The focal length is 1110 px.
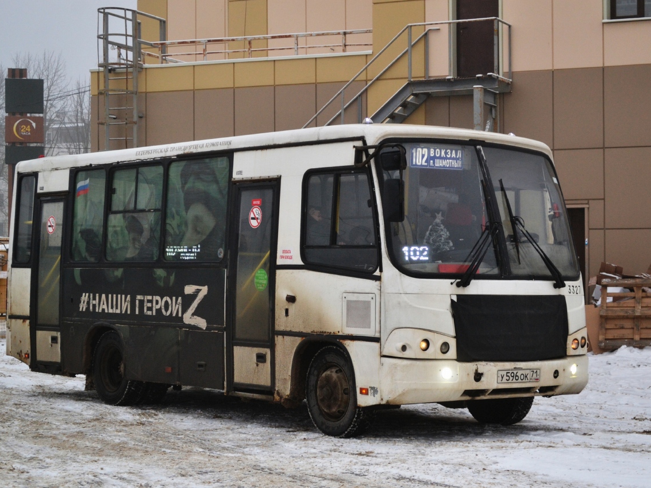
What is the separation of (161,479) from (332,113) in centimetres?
1819

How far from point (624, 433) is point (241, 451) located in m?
3.68

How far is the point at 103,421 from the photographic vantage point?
11742mm

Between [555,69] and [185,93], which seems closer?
[555,69]

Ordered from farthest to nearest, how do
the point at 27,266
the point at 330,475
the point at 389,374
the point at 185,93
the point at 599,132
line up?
1. the point at 185,93
2. the point at 599,132
3. the point at 27,266
4. the point at 389,374
5. the point at 330,475

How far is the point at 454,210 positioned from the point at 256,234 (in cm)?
226

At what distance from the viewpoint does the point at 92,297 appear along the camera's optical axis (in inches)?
539

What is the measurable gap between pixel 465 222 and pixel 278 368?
2.38 m

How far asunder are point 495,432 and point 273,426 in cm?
226

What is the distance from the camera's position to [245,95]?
26744 mm

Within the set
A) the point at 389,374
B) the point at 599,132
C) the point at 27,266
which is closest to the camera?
the point at 389,374

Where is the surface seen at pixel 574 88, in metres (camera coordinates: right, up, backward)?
(5.18, 3.23, -23.03)

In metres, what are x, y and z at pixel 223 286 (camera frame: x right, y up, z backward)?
(-1.07, -0.44, -11.64)

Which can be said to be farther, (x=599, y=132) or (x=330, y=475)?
(x=599, y=132)

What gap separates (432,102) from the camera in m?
24.3

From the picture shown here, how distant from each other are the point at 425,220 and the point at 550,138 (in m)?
14.0

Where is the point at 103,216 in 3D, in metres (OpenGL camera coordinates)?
(-2.73, 0.34, -13.63)

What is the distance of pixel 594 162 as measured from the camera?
2289cm

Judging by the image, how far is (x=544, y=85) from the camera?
23.3 meters

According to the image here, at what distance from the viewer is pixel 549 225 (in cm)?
1081

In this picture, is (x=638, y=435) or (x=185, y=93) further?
(x=185, y=93)

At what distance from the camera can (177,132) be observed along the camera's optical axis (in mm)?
27691

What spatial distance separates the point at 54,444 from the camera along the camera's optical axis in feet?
33.0
